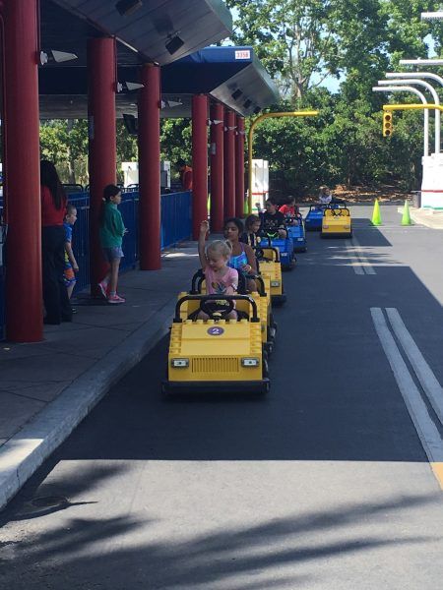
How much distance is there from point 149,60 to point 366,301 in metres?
6.71

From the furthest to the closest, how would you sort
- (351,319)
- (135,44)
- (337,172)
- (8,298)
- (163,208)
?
(337,172) → (163,208) → (135,44) → (351,319) → (8,298)

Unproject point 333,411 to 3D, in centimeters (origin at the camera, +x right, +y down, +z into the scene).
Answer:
(89, 93, 930)

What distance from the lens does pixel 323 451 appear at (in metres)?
7.95

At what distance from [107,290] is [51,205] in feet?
9.23

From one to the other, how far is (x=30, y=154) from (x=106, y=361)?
2.66 m

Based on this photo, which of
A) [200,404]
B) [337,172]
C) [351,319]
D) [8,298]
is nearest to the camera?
[200,404]

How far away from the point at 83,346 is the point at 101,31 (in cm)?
630

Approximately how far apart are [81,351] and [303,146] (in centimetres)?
5615

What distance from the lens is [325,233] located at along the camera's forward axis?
107ft

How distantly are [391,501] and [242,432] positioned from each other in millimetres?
2041

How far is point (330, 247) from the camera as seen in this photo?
29.8 metres

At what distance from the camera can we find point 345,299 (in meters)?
17.7

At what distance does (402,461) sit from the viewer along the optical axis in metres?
7.66

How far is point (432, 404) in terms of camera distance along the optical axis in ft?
31.2

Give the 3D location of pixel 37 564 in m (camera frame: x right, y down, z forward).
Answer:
(-0.89, 1.31, 5.68)

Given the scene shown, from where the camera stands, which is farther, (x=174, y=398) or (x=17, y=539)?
(x=174, y=398)

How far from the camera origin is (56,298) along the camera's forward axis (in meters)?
13.9

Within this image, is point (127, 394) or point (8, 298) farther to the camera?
point (8, 298)

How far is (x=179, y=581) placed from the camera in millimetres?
5406

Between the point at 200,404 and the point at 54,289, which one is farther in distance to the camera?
the point at 54,289

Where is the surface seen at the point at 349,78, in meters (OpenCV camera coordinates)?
(8.50, -14.36, 77.44)

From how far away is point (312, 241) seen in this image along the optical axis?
32.0 meters
